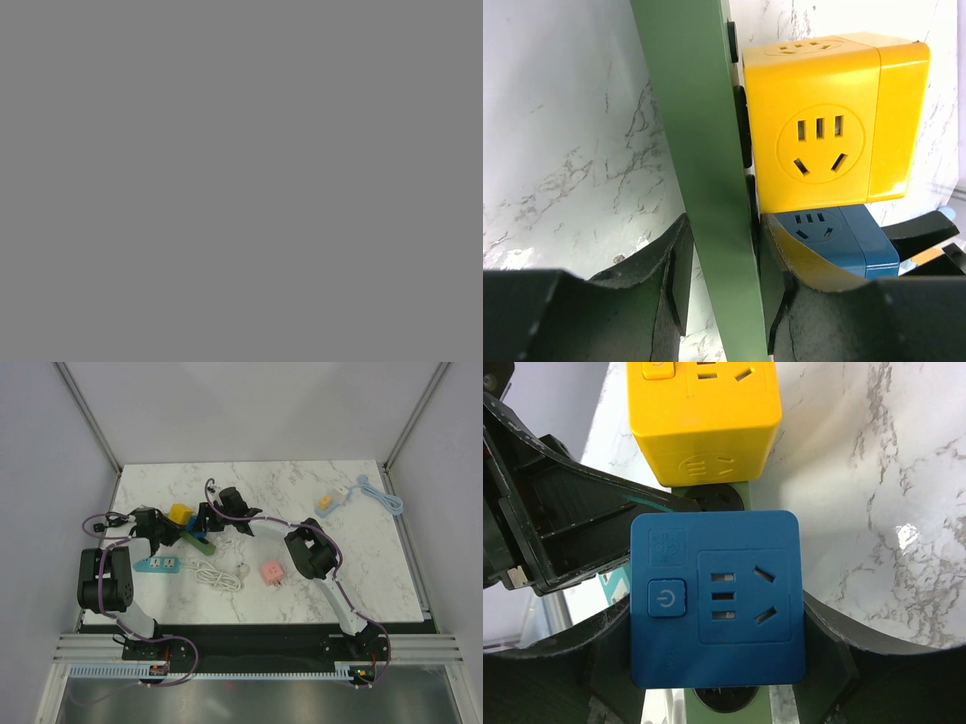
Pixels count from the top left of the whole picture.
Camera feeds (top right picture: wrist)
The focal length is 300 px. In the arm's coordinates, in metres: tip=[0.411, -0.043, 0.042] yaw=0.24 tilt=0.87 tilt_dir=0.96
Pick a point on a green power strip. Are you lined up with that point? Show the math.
Green power strip: at (698, 151)
Going straight down, the gripper lands at: (725, 218)
Gap right in the picture ~ -0.022 m
Gap up in the picture ~ 0.041 m
Picture right, in the arm's axes = (cos(yaw), sin(yaw)) = (cos(0.24), sin(0.24)) = (0.971, 0.238)
Picture up, in the arm's axes = (-sin(yaw), cos(yaw)) = (-0.238, 0.971)
Move = gap right * picture right + gap up * picture up = -0.022 * (0.971, 0.238) + 0.041 * (-0.238, 0.971) = (-0.031, 0.035) m
Target = tip + move = (0.411, -0.043) + (-0.031, 0.035) = (0.380, -0.008) m
Distance to move = sqrt((-0.031)**2 + 0.035**2) = 0.047 m
Lined up (within 0.02 m)? 0.047 >= 0.02, so no
